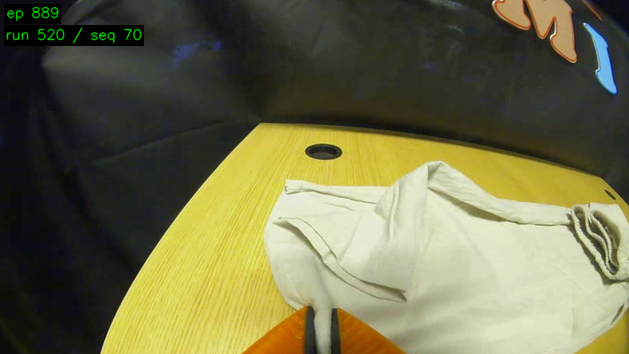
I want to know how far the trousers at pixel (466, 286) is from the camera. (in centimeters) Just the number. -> 13.0
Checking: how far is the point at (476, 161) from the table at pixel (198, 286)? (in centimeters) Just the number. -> 47.0
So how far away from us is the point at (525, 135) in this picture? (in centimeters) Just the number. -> 40.8
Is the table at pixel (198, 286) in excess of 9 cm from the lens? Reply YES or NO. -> YES
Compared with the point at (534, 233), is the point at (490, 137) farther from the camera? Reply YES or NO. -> YES
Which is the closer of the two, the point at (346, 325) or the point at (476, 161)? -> point at (346, 325)
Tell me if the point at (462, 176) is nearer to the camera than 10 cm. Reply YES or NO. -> NO
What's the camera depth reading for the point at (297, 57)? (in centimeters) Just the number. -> 36.5
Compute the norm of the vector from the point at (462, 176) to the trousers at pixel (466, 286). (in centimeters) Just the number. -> 14.3
